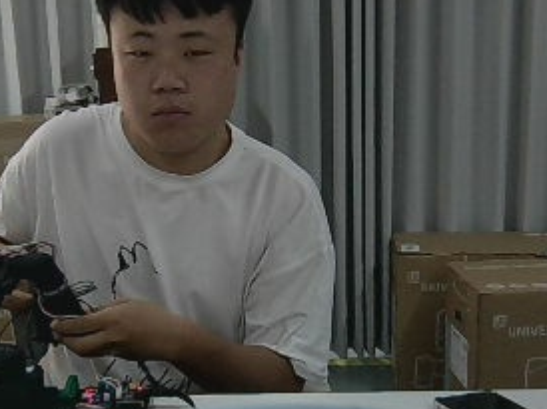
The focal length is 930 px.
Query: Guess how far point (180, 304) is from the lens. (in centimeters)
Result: 135.8 centimeters
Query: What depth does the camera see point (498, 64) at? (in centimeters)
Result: 321.6 centimeters
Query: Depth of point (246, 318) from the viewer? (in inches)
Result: 55.1 inches
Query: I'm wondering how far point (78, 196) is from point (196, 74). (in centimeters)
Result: 30.6 centimeters
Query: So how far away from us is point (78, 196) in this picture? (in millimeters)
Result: 1356 millimeters
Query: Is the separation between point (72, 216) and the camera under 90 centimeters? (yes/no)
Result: no
